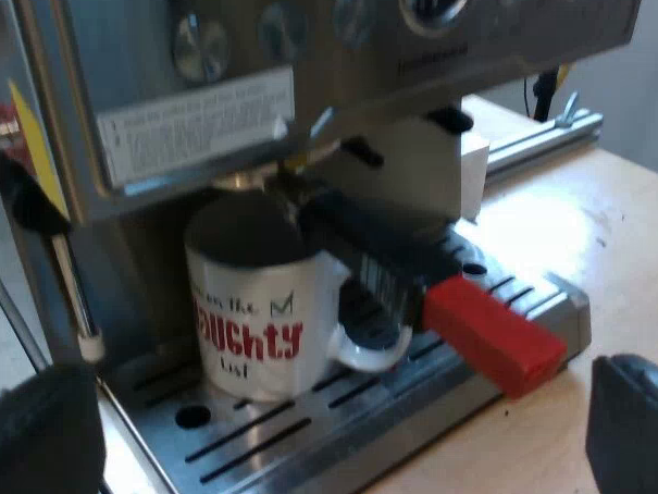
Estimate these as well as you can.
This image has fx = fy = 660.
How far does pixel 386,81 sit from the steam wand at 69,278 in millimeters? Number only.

181

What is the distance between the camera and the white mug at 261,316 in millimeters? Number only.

319

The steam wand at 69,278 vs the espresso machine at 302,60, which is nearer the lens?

espresso machine

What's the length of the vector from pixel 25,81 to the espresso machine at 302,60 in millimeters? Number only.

88

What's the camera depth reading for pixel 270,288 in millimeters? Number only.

310

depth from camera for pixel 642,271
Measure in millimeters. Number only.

547

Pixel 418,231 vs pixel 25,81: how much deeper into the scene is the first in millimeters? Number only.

311

